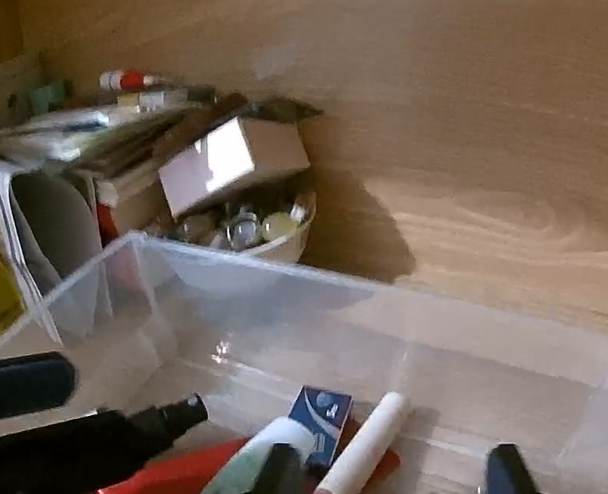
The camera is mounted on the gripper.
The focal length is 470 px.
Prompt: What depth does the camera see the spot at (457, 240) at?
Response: 305 millimeters, roughly.

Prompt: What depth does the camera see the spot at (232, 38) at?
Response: 318 millimeters, roughly.

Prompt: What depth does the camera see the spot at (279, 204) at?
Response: 306 millimeters, roughly.

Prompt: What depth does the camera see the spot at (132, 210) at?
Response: 304 millimeters, roughly.

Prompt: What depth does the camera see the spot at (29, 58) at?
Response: 408 millimeters, roughly.

